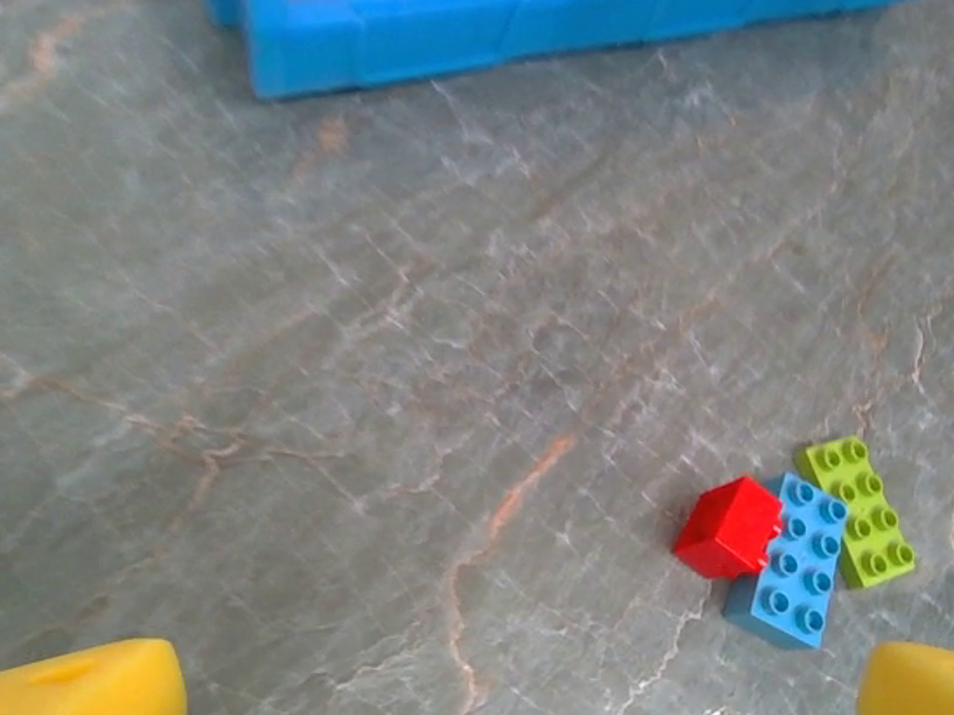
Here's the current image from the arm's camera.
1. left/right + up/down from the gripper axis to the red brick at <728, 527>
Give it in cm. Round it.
Right by 8 cm, then down by 7 cm.
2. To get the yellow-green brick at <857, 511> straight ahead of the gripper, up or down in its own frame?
Down.
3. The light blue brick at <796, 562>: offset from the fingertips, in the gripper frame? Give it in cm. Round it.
Right by 11 cm, then down by 9 cm, then forward by 15 cm.
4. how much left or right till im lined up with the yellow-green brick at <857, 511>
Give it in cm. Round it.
Right by 15 cm.
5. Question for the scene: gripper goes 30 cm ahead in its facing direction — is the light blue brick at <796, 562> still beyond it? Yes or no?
No.
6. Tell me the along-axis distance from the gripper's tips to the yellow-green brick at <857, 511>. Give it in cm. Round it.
~19 cm.
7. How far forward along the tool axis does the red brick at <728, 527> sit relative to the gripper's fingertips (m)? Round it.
~0.14 m.
